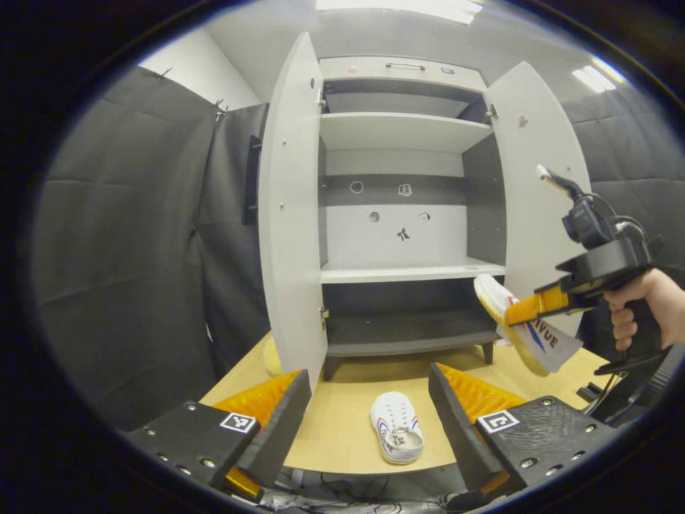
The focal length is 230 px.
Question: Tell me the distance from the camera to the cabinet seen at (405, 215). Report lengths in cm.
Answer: ~75.2 centimeters.

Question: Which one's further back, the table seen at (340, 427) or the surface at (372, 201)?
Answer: The surface at (372, 201).

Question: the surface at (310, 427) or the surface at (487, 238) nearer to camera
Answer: The surface at (310, 427).

